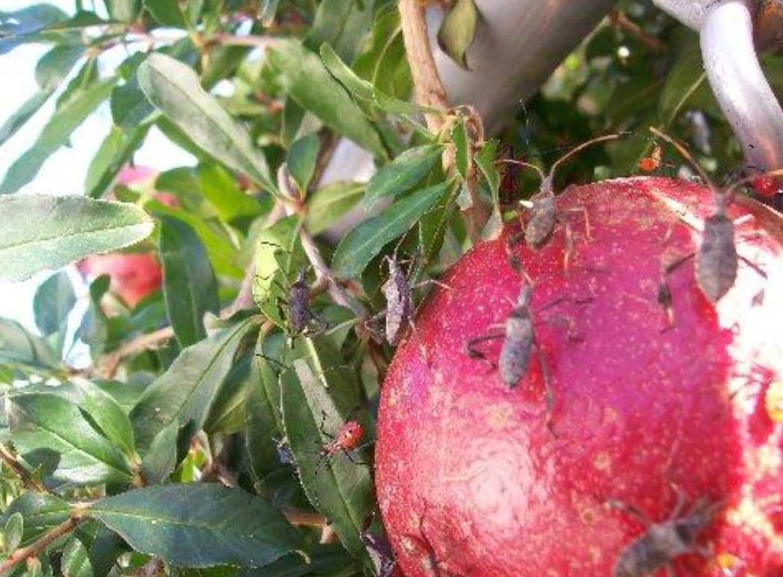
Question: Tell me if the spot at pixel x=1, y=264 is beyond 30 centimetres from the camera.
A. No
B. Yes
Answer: B.

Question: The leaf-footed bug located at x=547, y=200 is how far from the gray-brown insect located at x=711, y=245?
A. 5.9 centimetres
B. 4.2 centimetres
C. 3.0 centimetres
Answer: B.

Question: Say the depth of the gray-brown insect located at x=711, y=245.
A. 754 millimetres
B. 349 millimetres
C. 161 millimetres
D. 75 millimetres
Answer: B.

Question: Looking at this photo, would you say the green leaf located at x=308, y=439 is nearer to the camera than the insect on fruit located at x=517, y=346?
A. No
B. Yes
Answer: A.

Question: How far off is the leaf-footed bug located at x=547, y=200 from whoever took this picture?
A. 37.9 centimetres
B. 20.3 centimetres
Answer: A.

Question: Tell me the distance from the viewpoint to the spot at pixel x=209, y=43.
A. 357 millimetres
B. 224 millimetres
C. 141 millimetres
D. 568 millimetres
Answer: D.

